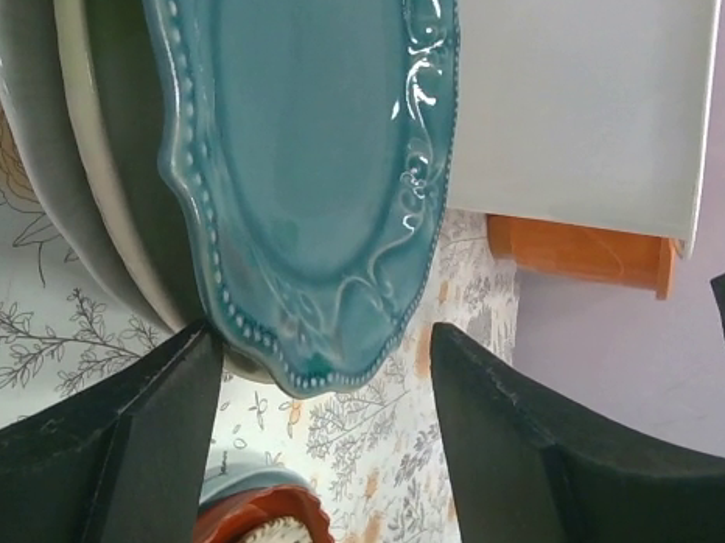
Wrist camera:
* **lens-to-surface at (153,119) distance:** 0.115 m
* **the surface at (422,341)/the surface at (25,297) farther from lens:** the surface at (422,341)
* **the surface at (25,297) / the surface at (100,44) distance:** 0.086 m
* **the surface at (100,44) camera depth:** 0.110 m
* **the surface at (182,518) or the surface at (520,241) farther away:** the surface at (520,241)
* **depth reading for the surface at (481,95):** 0.329 m
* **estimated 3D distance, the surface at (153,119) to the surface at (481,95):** 0.247 m
